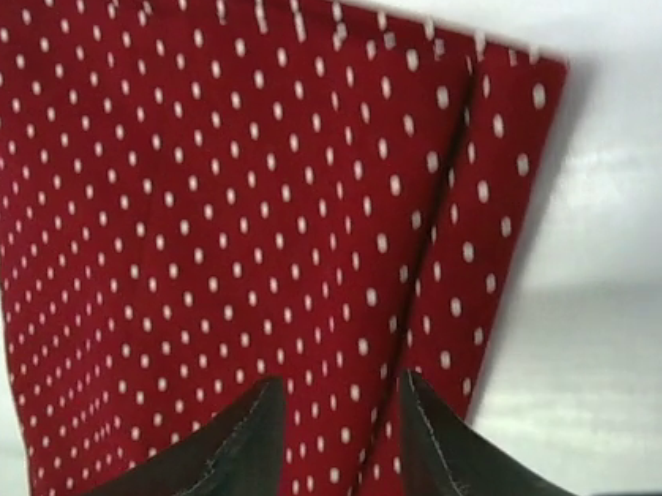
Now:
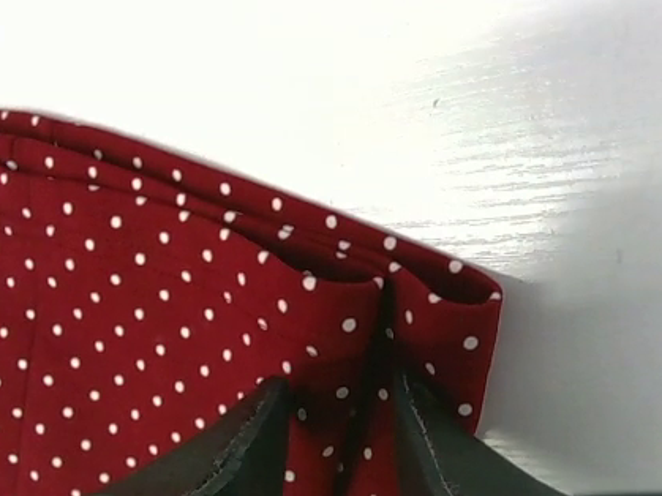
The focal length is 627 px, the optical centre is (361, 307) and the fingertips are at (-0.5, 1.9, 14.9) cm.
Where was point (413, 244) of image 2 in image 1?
[497, 37]
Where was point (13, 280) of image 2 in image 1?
[143, 111]
